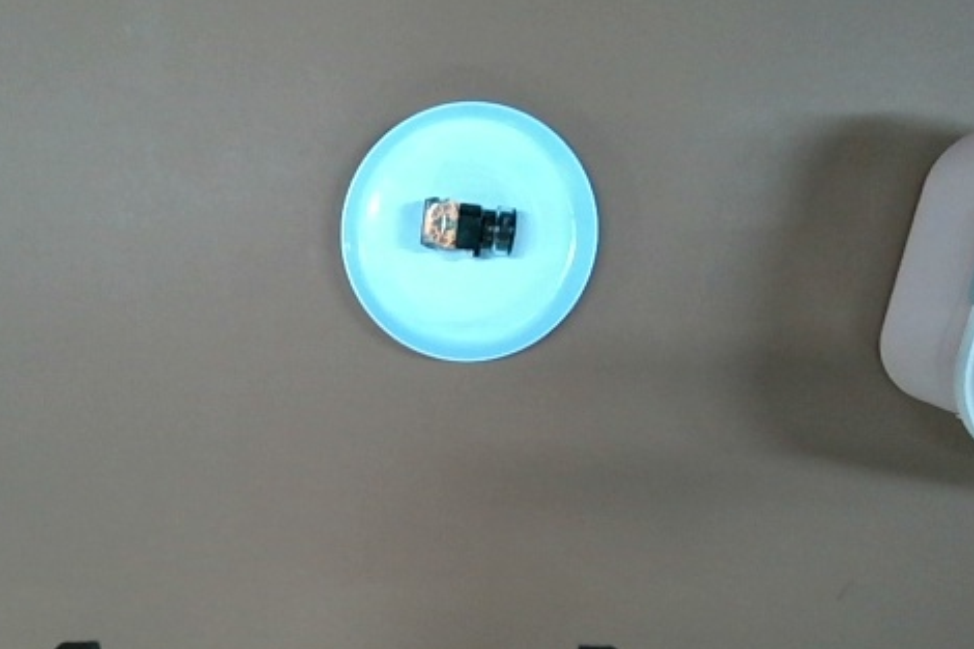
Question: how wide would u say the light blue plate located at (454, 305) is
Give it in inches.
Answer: about 7.3 in

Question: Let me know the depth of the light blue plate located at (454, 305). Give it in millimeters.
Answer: about 605 mm

